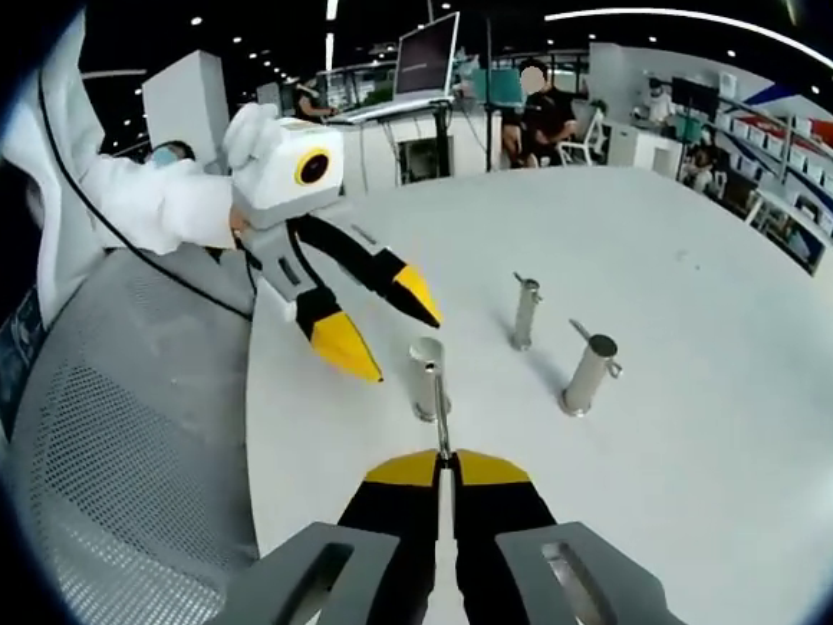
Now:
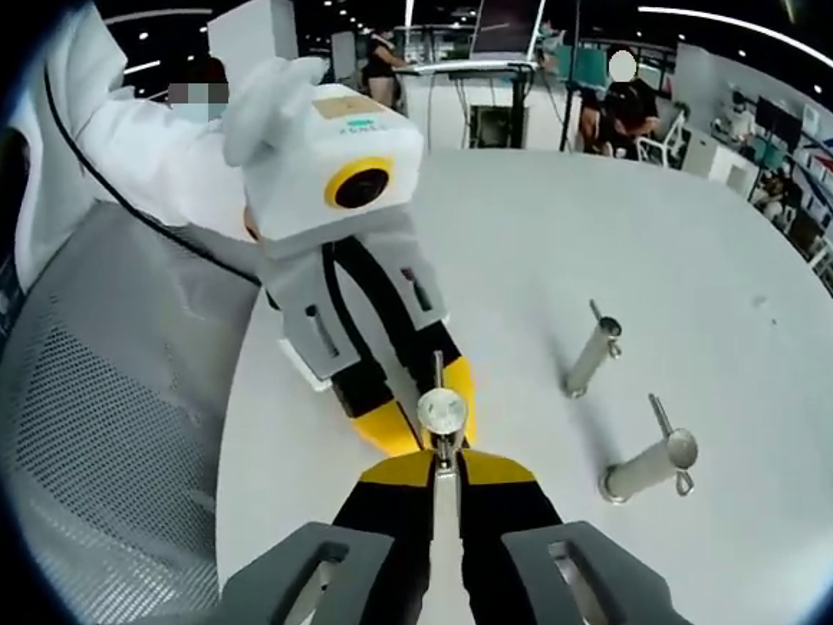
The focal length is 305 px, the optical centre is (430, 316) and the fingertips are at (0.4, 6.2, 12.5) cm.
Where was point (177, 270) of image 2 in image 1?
[182, 309]
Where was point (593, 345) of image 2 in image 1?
[525, 305]
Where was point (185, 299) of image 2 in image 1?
[193, 334]
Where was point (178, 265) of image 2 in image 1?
[183, 303]
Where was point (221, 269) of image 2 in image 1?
[220, 307]
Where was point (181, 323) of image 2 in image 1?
[193, 358]
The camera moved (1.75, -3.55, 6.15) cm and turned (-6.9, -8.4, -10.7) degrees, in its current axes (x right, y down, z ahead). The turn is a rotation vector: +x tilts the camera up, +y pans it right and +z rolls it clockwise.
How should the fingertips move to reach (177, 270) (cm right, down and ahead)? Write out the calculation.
Same point in image 1: (182, 309)
Lens distortion: too large to triangulate
Estimated depth ≈ 19.4 cm
Right of the camera ≈ -22.0 cm
Down from the camera ≈ -4.0 cm
From the fingertips = (right, down, depth) − fingertips = (-22.0, -4.0, 19.4) − (0.4, 6.2, 12.5) = (-22.4, -10.2, 6.9) cm
Between the fingers? no
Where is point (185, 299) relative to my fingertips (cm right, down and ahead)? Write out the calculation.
Same point in image 1: (193, 334)
Lens distortion: large, but it has little effect on this depth
Corrected for the turn = (193, 334) rotated by (6.9, 8.4, 10.7) degrees = (260, 261)
Disparity in x = 260 − 185 = 75 px
Pixels from centre = 260 − 430 = -170 px
Depth = (focal length × move right − pixels from centre × move ahead) / disparity = (305 × 1.75 − (-170) × 6.15) / 75 = (533.75 − (-1045.5)) / 75 = 1579.25 / 75 = 21.1 cm
Right of the camera ≈ -22.3 cm
Down from the camera ≈ -1.5 cm
From the fingertips = (right, down, depth) − fingertips = (-22.3, -1.5, 21.1) − (0.4, 6.2, 12.5) = (-22.7, -7.7, 8.6) cm
Between the fingers? no
